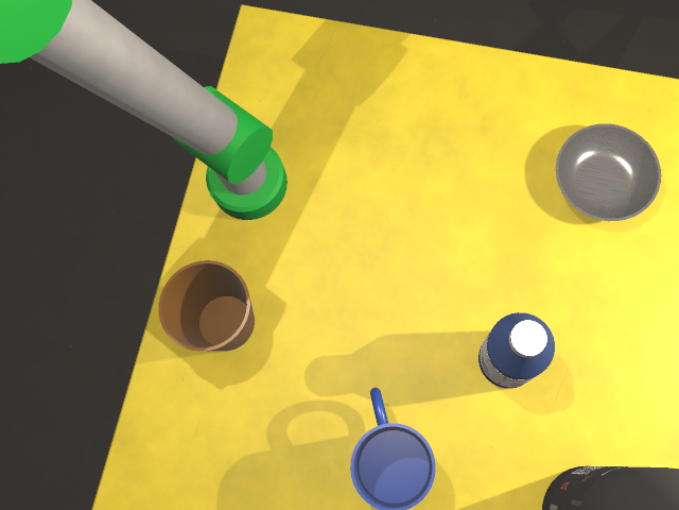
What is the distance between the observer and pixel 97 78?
0.47m

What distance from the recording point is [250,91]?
0.86 metres

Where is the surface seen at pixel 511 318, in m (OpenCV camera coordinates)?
(0.153, 0.056, 0.663)

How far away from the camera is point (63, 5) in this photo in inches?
15.46

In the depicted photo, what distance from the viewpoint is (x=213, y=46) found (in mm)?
1618

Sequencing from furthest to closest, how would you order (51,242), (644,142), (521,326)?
1. (51,242)
2. (644,142)
3. (521,326)

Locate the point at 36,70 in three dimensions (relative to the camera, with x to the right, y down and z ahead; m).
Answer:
(-0.644, -0.392, 1.635)

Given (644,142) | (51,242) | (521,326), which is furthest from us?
(51,242)

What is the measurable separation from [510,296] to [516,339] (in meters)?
0.15

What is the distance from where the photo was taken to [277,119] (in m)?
0.84

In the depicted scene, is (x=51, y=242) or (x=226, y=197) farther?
(x=51, y=242)

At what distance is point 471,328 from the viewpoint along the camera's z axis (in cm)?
76.5

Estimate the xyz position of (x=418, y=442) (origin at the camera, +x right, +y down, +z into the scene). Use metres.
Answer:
(0.078, 0.184, 0.735)

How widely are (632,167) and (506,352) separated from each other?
283 mm

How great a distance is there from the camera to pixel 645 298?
0.76 m

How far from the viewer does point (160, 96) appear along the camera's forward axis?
53.4cm

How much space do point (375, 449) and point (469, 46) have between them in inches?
17.99

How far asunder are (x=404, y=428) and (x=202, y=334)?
24.3 cm

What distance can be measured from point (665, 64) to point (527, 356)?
3.739 feet

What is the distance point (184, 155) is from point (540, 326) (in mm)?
1081

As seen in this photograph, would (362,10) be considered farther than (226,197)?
Yes

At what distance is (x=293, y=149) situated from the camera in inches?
32.82
